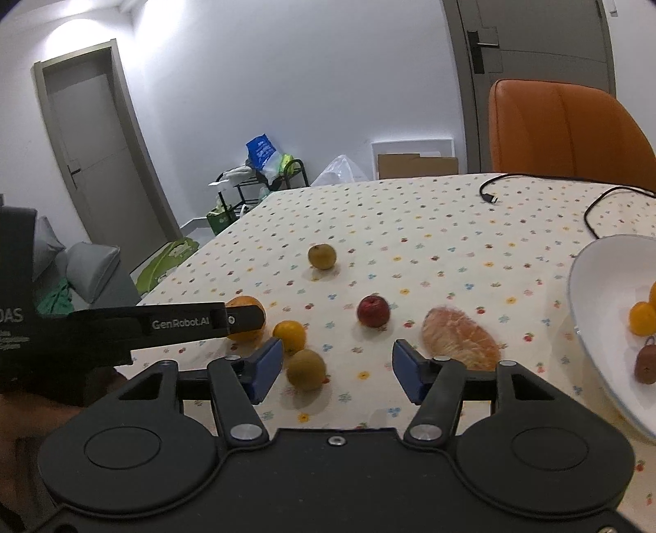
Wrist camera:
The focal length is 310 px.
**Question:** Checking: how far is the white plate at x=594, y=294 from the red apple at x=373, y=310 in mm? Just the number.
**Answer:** 172

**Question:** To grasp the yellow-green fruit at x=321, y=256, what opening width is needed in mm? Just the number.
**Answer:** 29

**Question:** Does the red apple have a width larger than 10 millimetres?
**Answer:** yes

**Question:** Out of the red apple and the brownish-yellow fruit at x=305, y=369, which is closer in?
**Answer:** brownish-yellow fruit

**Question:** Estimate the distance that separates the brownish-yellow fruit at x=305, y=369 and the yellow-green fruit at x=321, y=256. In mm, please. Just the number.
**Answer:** 137

